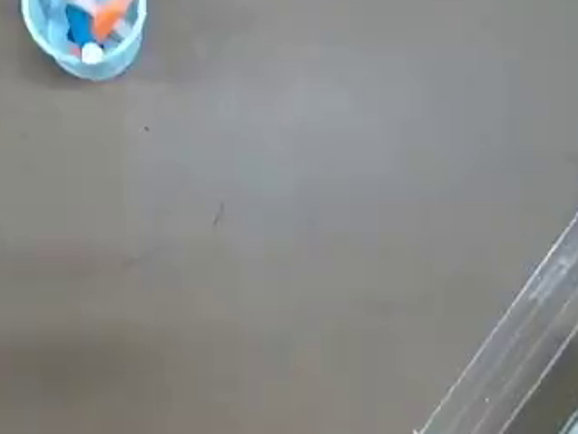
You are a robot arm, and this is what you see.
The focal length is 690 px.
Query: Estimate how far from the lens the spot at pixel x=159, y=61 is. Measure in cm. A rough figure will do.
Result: 59
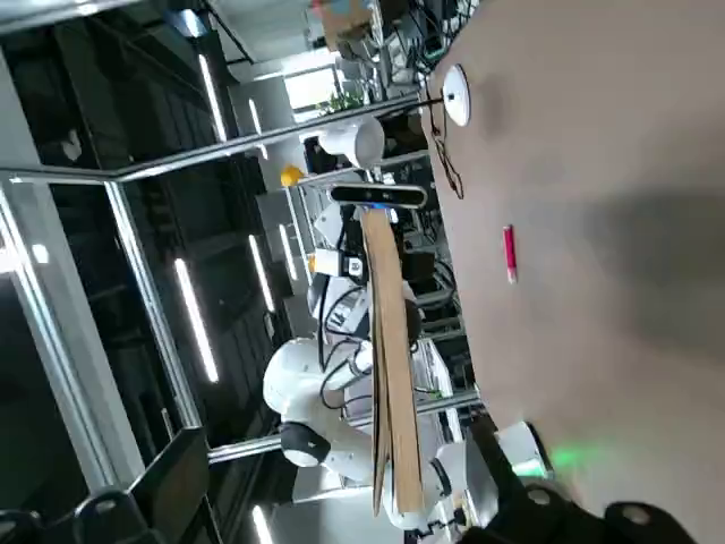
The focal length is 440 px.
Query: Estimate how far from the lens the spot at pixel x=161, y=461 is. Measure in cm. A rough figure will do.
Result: 12
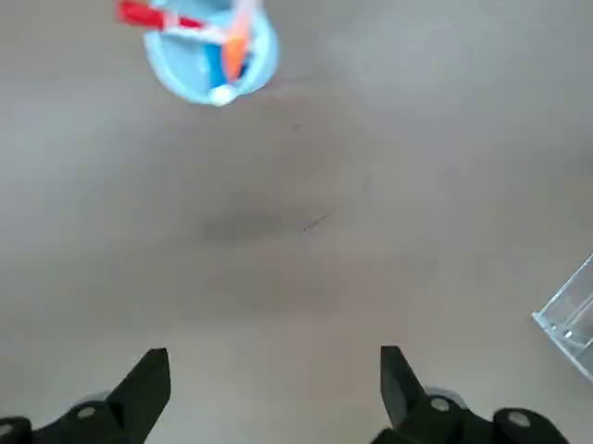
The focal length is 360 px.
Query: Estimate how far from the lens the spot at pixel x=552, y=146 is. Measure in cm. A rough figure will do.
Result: 36
